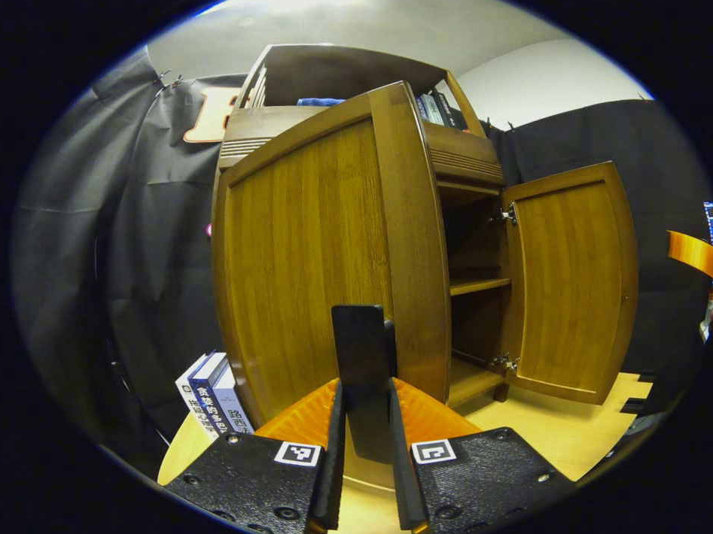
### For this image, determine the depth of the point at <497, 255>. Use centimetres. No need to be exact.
48cm

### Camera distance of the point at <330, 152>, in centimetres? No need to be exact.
17cm

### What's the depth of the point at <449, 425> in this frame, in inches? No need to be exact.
3in

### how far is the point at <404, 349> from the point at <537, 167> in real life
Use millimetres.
1521mm

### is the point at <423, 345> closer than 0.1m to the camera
no

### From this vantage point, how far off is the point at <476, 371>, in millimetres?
525mm

